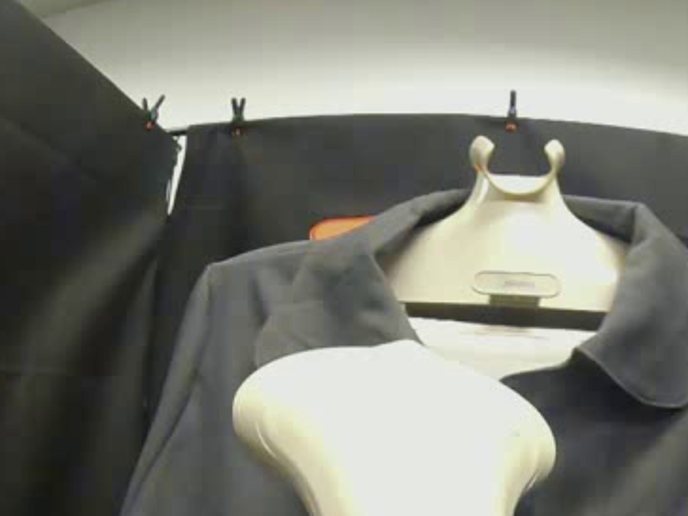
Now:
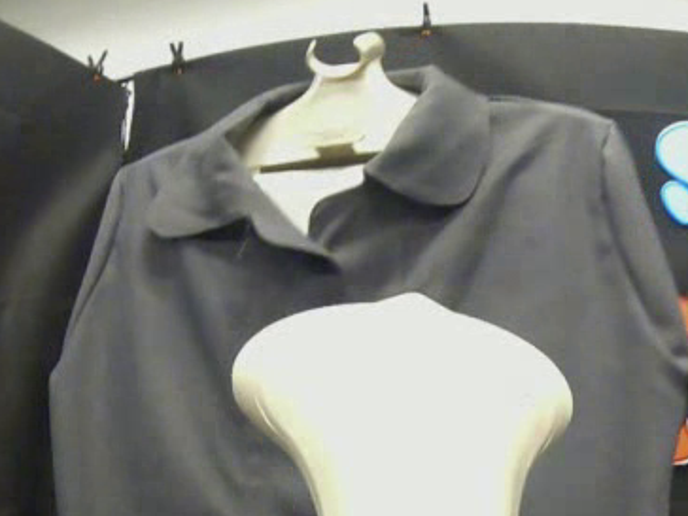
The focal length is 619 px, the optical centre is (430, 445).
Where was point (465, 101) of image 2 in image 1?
[687, 265]
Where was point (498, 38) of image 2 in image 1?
[586, 142]
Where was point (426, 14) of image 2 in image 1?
[512, 104]
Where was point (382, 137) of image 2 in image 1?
[585, 298]
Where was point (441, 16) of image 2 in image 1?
[528, 108]
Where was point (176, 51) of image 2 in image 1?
[237, 109]
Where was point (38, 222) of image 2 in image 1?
[69, 282]
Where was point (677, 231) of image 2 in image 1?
out of view
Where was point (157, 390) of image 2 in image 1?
out of view
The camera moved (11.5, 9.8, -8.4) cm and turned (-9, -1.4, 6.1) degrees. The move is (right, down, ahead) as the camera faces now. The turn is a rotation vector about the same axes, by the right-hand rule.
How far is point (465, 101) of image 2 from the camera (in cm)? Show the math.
In image 1: (687, 265)
Lens distortion: too large to triangulate
Depth: about 38.4 cm
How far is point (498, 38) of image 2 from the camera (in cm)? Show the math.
In image 1: (586, 142)
Lens distortion: too large to triangulate
Depth: about 105.6 cm
